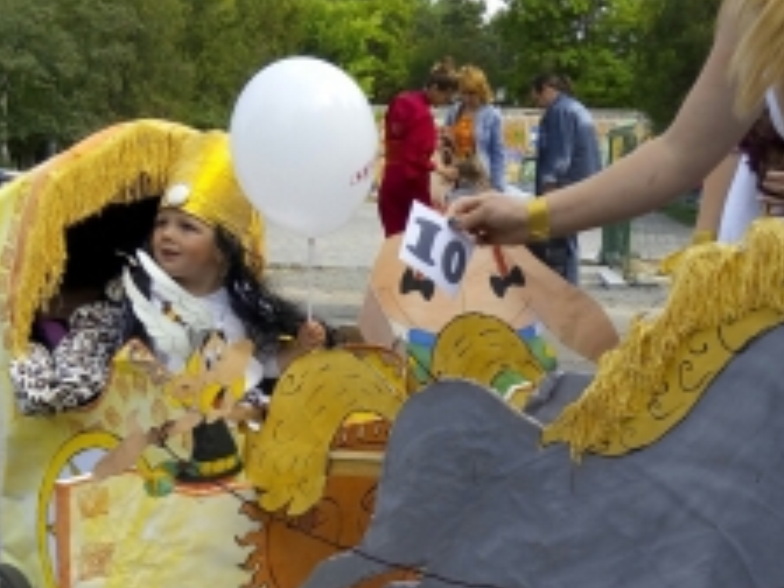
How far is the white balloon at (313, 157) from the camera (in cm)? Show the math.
Endpoints: (304, 55), (304, 236)
Physical size ≈ 33.5 cm
Apparent size = 236 − 55 = 181 px
Focal length ≈ 1440 px
Distance = focal length × physical size ÷ apparent size = 1440 × 33.5 ÷ 181 = 266.5 cm
